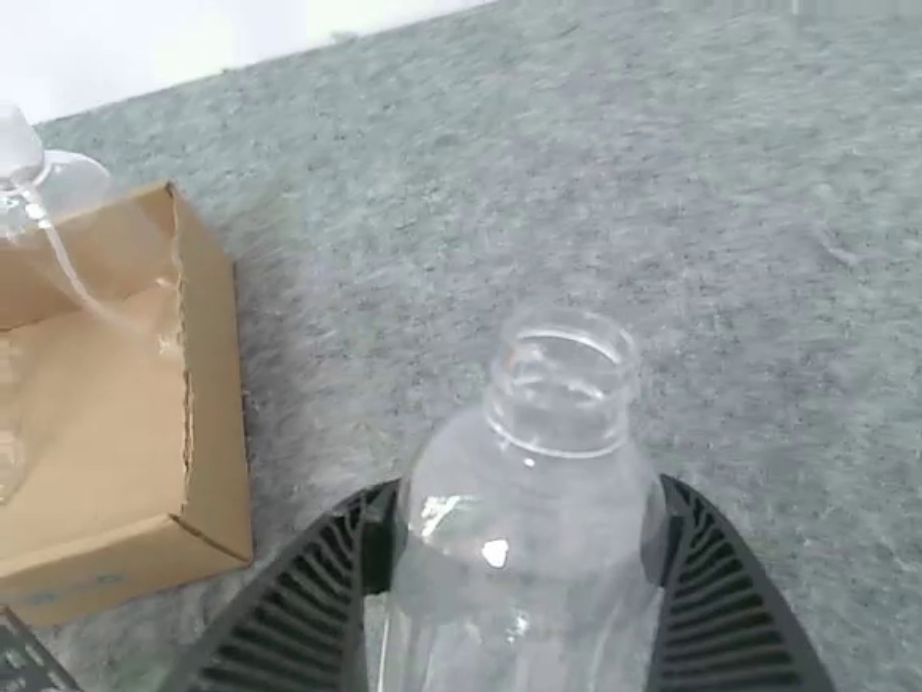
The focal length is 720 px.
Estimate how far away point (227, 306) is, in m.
0.33
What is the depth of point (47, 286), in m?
0.34
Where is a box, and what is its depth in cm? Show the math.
Position in the image: (130, 506)
Endpoints: (103, 208), (127, 598)
Span in pixels = √((127 - 103)² + (598 - 208)²) = 391 px
True span ≈ 14.6 cm
Distance = focal length × true span / span in pixels = 720 × 14.6 / 391 = 26.9 cm
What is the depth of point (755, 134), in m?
0.35
